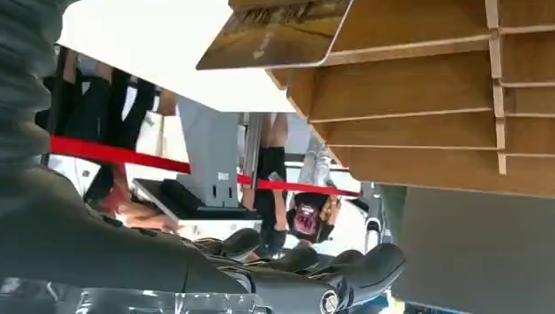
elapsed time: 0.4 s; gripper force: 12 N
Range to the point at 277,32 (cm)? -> About 14.4 centimetres.
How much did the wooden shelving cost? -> I can't tell what the shelving cost from a photo.
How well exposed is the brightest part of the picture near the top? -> It is overexposed, showing as nearly pure white with little detail.
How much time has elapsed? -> The elapsed time is 0.4 s.
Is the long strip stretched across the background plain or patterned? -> Plain red
